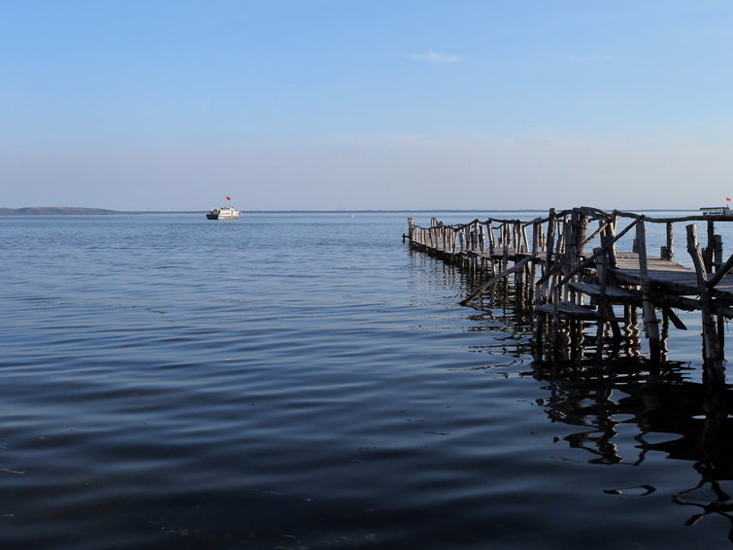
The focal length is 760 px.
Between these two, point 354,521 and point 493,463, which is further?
point 493,463

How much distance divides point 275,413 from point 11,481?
2.98 metres

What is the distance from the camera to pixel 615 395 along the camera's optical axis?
9.99m

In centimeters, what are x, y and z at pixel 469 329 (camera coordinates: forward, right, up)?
(1569, 211, -113)

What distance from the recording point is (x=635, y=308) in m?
16.0

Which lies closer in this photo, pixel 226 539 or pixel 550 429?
pixel 226 539

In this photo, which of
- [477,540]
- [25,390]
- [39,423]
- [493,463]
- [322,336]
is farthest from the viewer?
[322,336]

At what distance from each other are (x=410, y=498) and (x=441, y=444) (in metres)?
1.53

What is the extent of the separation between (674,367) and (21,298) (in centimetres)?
1664

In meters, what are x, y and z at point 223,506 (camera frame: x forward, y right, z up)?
(5.94, -1.11, -1.81)

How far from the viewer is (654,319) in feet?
37.2

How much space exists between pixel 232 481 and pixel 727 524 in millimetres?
3889

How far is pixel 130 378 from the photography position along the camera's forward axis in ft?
34.7

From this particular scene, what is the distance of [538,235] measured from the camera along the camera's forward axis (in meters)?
19.8

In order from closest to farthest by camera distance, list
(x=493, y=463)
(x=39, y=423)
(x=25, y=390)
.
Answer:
(x=493, y=463) < (x=39, y=423) < (x=25, y=390)

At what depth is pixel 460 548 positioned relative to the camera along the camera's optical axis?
5.20 metres

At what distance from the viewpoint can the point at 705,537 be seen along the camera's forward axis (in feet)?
17.7

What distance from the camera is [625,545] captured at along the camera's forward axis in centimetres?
527

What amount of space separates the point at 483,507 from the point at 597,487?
1.15 meters

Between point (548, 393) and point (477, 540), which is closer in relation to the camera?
point (477, 540)

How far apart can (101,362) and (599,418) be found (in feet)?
24.1

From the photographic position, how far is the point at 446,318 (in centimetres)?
1736

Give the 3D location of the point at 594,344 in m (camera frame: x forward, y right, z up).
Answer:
(14.37, 4.28, -1.30)
